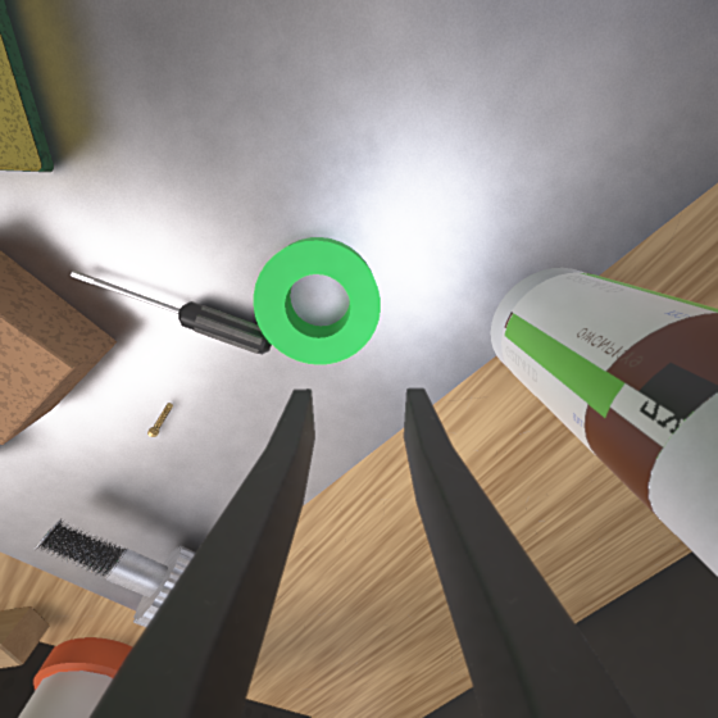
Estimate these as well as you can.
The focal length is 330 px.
Input: In this picture, how far from the camera is the screwdriver located at (200, 319), in millimetres? Leave out the unit.
Output: 168
Input: Tell me how far into the scene the bottle located at (626, 386) sits, measured from the camera. Use millimetres. Leave out the unit.
Output: 102
Input: Could you check which is nearer to the camera, the cube located at (19, 635) or point (167, 330)?
Output: point (167, 330)
Input: Which has the larger distance to the camera, the bolt located at (159, 421) or point (155, 125)?
Output: bolt located at (159, 421)
Input: What is the depth value of point (401, 157), in millimetres? Leave out the unit.
Output: 154
Input: Quick one: depth of point (189, 353), in millimetres? Leave out the unit.
Output: 191
Input: How far back from the lens is point (610, 607), in millimetres? Leave out the unit.
Output: 317
